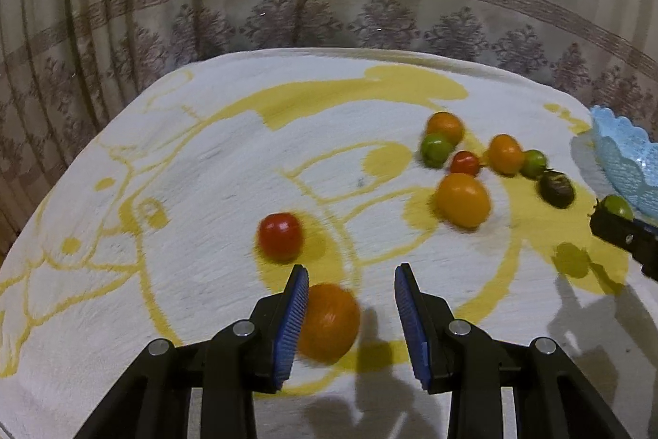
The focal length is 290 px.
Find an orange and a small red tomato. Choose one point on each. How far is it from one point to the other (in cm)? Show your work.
Orange: pixel (461, 198), depth ≈ 19.2 cm
Small red tomato: pixel (279, 234), depth ≈ 16.4 cm
Difference in the image plane ≈ 11.9 cm
Depth difference = 19.2 − 16.4 = 2.8 cm
Distance = √(difference in the image plane² + depth difference²) = √(11.9² + 2.8²) = 12.2 cm
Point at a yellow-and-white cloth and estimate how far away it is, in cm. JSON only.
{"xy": [139, 247], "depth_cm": 16.3}
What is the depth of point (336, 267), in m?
0.175
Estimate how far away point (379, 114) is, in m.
0.309
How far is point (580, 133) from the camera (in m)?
0.322
